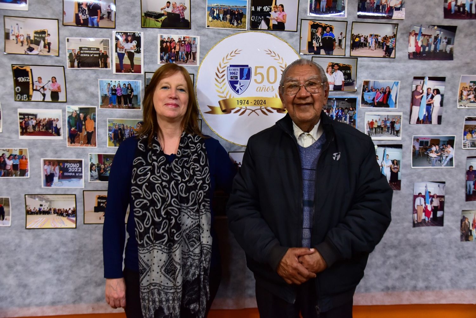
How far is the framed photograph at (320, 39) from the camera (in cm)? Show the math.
Edge pixels: (300, 37), (345, 37)
Physical span: about 26.2 cm
Span in the image = 345 - 300 = 45 px
Focal length: about 290 px
Distance = focal length * physical span / span in the image = 290 * 26.2 / 45 = 168.8 cm
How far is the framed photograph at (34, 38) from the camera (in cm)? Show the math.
Edge pixels: (4, 34), (58, 37)
Physical span: about 29.2 cm
Span in the image = sqrt((58 - 4)^2 + (37 - 34)^2) = 54 px
Distance = focal length * physical span / span in the image = 290 * 29.2 / 54 = 156.8 cm
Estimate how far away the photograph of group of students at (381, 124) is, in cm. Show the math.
Edge pixels: (364, 125), (401, 125)
Physical span: about 21.9 cm
Span in the image = 401 - 364 = 37 px
Distance = focal length * physical span / span in the image = 290 * 21.9 / 37 = 171.6 cm
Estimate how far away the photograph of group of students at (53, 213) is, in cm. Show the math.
Edge pixels: (25, 211), (76, 211)
Physical span: about 28.6 cm
Span in the image = 76 - 25 = 51 px
Distance = focal length * physical span / span in the image = 290 * 28.6 / 51 = 162.6 cm
